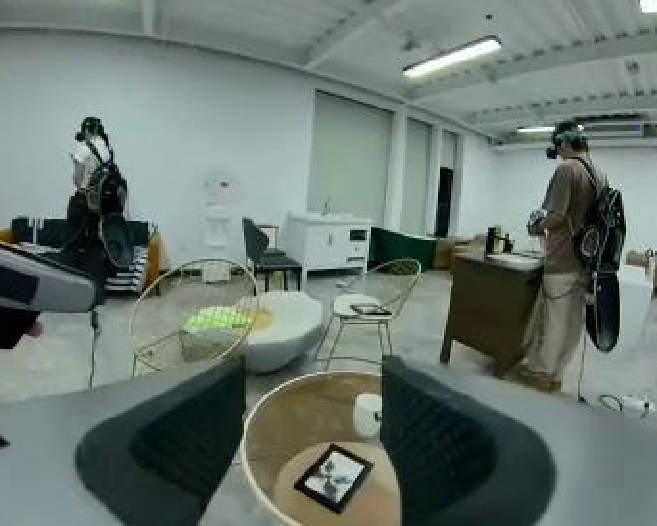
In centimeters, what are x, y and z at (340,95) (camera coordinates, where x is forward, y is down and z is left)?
(360.9, -232.2, -19.2)

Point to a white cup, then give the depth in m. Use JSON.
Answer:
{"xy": [367, 413], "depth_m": 0.679}

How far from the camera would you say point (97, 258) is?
79.36 inches

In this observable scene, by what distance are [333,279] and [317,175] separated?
1409mm

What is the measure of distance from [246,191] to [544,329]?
3092 mm

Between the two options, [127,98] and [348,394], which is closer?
[348,394]

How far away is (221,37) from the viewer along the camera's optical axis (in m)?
2.462

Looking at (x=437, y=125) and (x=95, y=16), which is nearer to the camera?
(x=95, y=16)

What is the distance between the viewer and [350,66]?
3306mm

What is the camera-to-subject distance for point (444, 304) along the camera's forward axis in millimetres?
3040

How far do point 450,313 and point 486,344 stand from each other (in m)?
0.299

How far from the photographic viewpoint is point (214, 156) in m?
2.967

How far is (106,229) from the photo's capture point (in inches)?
76.68

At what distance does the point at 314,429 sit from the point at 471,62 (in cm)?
393.9

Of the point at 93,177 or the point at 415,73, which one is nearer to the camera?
the point at 93,177

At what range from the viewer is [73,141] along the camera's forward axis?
2204mm

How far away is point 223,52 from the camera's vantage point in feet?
8.870

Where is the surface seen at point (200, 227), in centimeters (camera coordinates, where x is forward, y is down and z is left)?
(306.8, -37.7, 143.5)
